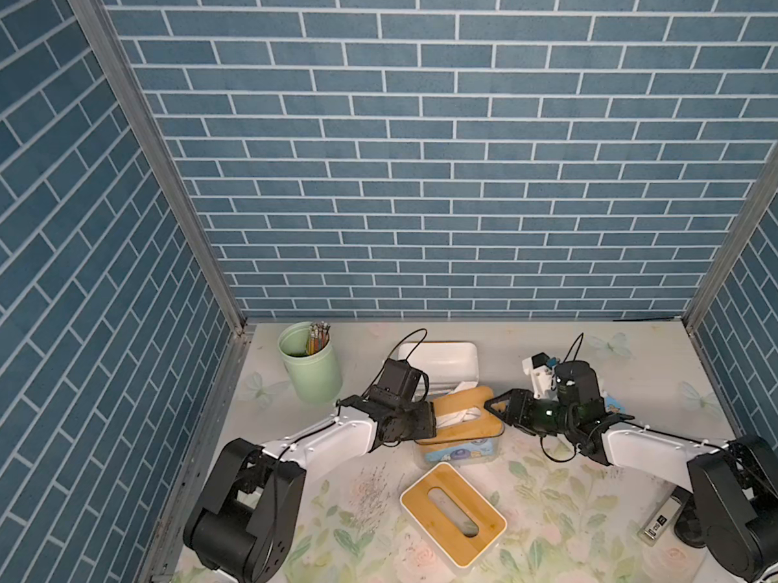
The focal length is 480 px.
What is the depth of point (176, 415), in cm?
99.7
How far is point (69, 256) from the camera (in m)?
0.716
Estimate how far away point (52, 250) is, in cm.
68.0
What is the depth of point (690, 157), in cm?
94.1
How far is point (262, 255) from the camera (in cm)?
111.6
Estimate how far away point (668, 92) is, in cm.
84.6
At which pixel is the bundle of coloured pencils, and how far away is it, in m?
(318, 333), 0.958 m
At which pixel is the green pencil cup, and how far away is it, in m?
(316, 377), 1.019 m
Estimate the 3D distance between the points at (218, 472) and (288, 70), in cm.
69.3
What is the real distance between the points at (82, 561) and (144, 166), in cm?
69.5
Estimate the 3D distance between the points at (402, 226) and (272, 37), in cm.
40.3
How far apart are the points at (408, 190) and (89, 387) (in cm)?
66.6
